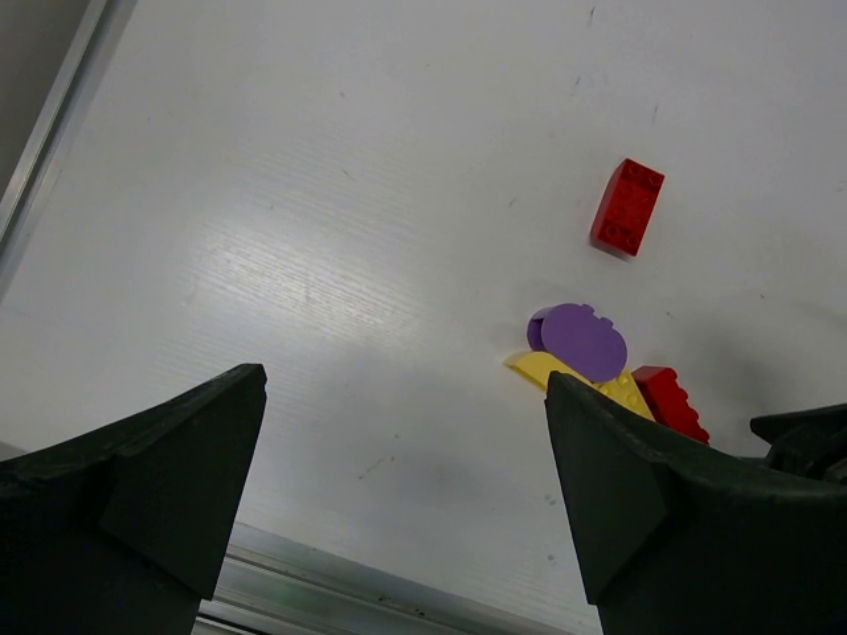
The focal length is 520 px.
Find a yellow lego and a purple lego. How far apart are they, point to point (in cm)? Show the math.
Yellow lego: pixel (534, 364), depth ~ 33.9 cm
Purple lego: pixel (569, 331), depth ~ 34.1 cm
Gap across the image ~ 3.2 cm
Depth gap = 34.1 - 33.9 = 0.2 cm
Straight-line distance = sqrt(gap across the image**2 + depth gap**2) = sqrt(3.2**2 + 0.2**2) = 3.2 cm
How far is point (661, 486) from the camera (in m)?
0.077
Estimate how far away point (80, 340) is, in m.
0.334
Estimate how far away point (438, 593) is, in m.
0.355
